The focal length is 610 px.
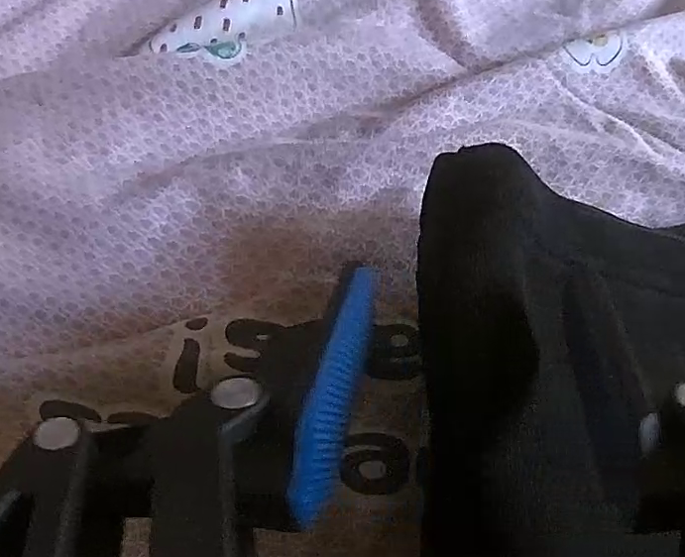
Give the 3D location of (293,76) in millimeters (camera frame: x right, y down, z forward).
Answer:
(-18, -68, 203)

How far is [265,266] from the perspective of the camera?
0.169 meters

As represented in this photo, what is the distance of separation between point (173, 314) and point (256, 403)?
0.280 ft

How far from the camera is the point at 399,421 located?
153mm

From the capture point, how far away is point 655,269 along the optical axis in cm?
15.4

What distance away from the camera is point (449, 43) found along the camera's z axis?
0.221 metres

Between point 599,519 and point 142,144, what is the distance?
0.164 m

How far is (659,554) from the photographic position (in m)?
0.113

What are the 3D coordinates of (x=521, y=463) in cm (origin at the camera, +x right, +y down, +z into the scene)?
(3.4, 3.8, 11.5)

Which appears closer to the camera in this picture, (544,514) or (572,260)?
(544,514)

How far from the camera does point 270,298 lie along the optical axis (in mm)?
164

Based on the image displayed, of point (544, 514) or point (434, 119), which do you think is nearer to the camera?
point (544, 514)

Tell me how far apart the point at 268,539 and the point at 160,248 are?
83mm

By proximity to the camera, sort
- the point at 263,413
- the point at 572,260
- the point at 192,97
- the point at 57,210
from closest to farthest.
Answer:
the point at 263,413 → the point at 572,260 → the point at 57,210 → the point at 192,97

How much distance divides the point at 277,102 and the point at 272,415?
0.460 feet

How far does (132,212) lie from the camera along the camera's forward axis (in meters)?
0.173

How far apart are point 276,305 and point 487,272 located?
0.204ft

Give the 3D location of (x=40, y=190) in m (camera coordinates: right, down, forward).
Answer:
(-0.094, -0.021, 0.172)

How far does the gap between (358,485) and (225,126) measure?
11.6cm

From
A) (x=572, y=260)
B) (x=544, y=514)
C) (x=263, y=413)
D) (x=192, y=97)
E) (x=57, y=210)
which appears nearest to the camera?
(x=263, y=413)

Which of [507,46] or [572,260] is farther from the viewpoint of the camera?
[507,46]

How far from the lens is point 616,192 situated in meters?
0.190

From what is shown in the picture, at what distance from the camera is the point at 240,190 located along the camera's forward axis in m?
0.179
